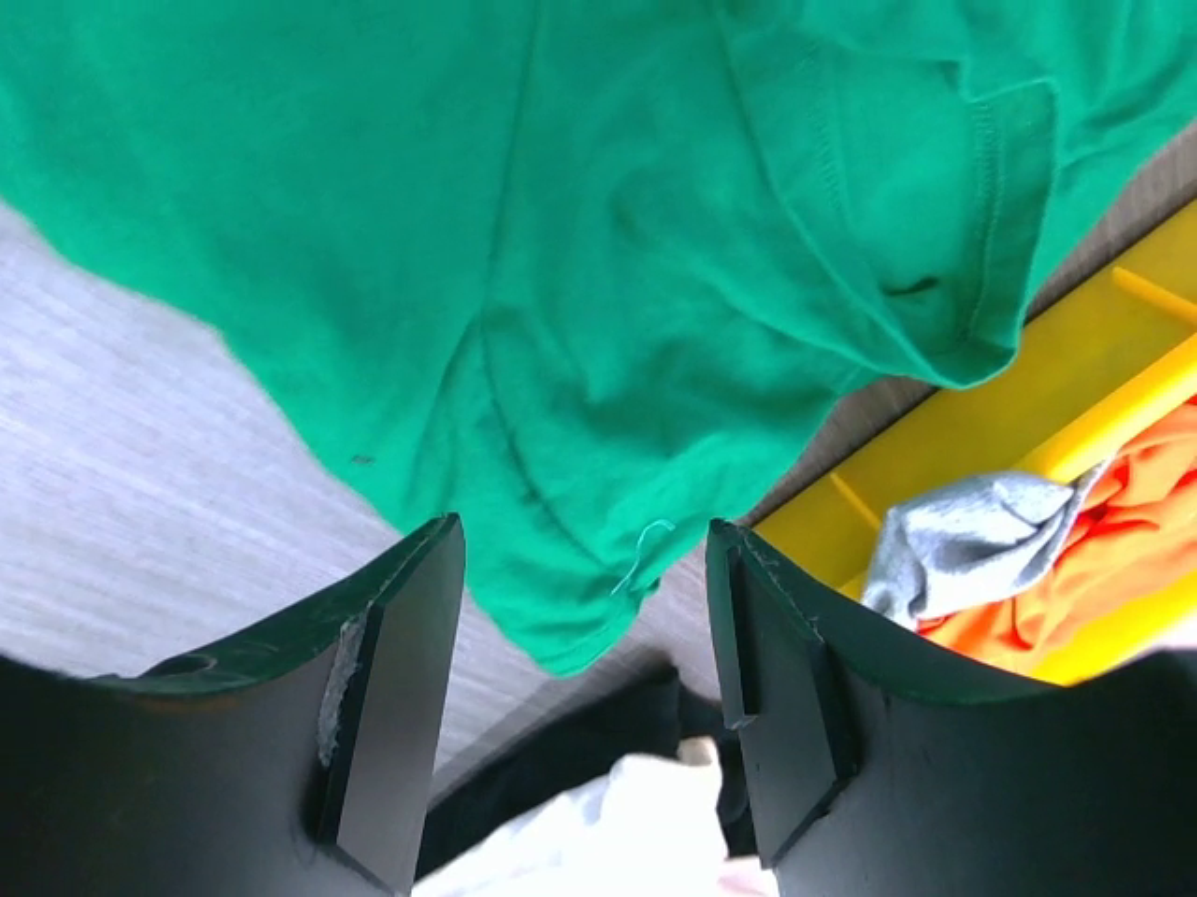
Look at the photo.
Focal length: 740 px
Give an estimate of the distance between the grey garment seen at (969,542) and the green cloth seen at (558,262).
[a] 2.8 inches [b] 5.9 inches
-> b
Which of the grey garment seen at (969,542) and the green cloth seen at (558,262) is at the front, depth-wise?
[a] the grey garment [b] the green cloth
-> b
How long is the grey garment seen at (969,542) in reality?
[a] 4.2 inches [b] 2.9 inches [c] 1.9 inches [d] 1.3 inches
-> b
